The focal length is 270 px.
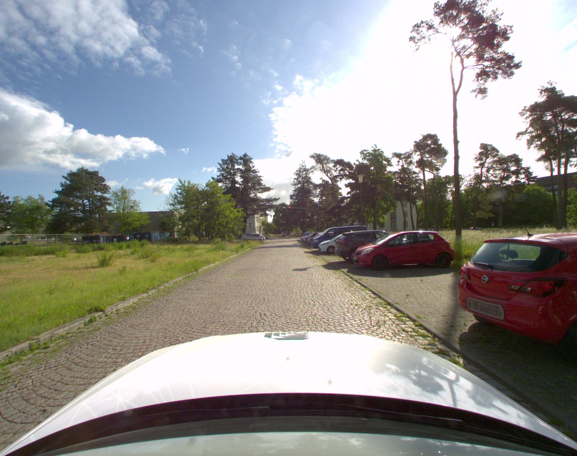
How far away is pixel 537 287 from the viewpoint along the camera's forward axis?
130 inches

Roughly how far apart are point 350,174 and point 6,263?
41966mm

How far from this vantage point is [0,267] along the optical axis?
47.3 ft

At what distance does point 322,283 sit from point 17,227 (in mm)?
89608

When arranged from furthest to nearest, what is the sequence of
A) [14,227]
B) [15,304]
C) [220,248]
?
1. [14,227]
2. [220,248]
3. [15,304]

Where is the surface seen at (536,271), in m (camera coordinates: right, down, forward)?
(2.99, 0.52, 3.32)

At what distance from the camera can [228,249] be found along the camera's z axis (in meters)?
22.1

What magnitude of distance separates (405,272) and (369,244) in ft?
7.02

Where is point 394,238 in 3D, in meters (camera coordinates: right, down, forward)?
(4.17, 0.44, 10.75)

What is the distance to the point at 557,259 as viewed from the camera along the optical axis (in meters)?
3.24

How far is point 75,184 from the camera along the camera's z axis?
67.3 metres

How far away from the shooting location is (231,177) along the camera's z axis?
66638 millimetres

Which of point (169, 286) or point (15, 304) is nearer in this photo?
point (15, 304)

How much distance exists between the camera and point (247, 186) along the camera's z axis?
63850 millimetres

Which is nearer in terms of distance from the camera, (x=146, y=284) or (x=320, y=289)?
(x=320, y=289)

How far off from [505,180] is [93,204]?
94.5 meters

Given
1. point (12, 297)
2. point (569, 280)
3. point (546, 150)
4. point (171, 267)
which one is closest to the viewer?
point (569, 280)

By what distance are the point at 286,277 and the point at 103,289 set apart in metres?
5.25

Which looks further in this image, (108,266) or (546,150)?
(546,150)

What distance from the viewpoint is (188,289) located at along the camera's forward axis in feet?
25.1

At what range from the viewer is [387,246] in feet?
35.1

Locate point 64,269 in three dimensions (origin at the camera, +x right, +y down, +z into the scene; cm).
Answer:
(-1092, 201, 1290)

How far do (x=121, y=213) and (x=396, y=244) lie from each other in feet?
230
